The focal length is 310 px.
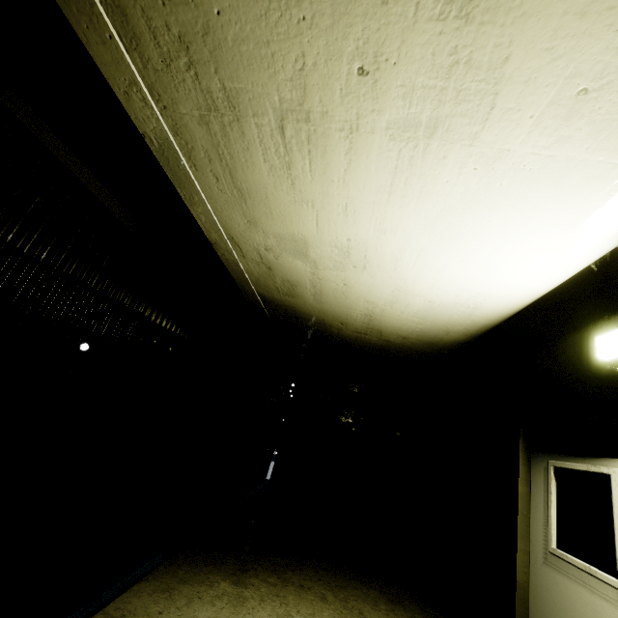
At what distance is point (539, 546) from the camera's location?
2.98m

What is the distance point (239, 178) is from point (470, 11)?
1.82m

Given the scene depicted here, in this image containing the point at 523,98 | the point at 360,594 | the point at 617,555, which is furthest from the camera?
the point at 360,594

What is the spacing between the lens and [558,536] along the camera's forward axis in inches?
110

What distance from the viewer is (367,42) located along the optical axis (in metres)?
1.48

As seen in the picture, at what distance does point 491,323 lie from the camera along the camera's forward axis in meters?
3.81

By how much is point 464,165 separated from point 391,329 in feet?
10.6

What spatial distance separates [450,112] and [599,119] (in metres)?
0.69

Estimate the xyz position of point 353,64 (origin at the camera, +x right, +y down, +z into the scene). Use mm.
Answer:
(230, -1256, 1585)

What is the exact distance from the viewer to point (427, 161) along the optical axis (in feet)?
6.52

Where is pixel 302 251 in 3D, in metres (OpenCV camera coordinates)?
(-0.07, -0.64, 3.43)

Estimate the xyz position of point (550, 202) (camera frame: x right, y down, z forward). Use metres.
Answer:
(1.58, -0.70, 2.02)

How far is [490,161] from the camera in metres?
1.87

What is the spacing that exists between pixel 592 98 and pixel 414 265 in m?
1.75

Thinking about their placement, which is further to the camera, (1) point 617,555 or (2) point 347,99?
(1) point 617,555

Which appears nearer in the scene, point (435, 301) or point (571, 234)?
point (571, 234)

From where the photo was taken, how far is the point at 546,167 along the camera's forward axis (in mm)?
1813

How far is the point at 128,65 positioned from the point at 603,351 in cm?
385

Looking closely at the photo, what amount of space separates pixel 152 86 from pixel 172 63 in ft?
0.91

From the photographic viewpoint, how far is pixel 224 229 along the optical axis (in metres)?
3.44

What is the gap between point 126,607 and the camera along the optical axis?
2570mm

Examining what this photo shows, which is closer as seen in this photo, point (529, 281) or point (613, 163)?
point (613, 163)

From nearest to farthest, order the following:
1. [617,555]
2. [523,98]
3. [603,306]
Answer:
[523,98]
[617,555]
[603,306]
